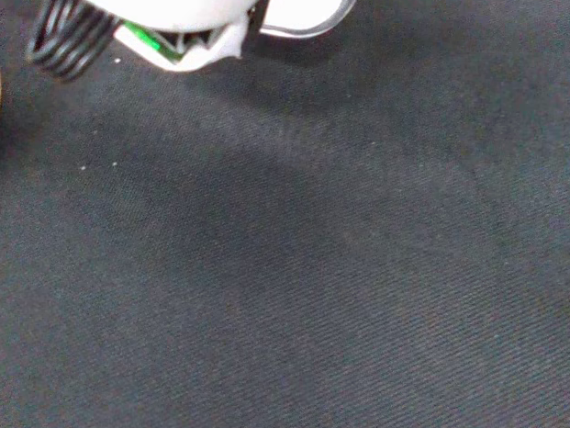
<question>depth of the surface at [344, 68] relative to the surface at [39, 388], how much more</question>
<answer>Approximately 39 mm.</answer>
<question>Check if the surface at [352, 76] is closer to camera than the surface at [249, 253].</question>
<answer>No.</answer>
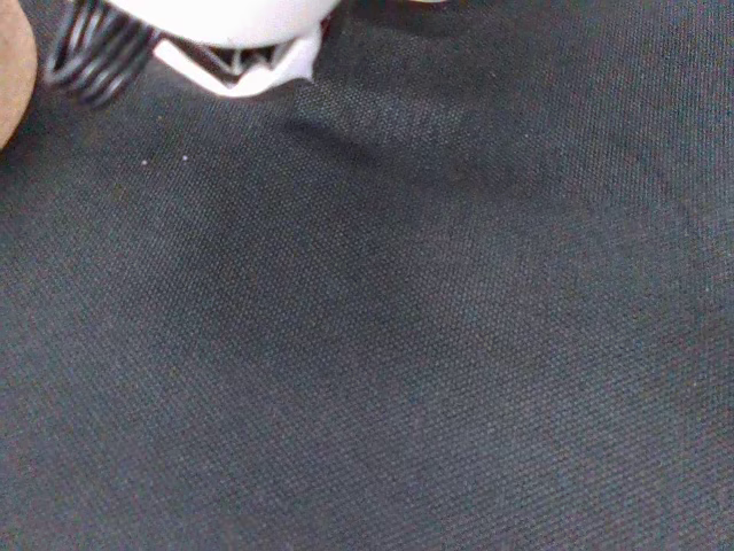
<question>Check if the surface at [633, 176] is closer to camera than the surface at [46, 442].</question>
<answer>No.</answer>
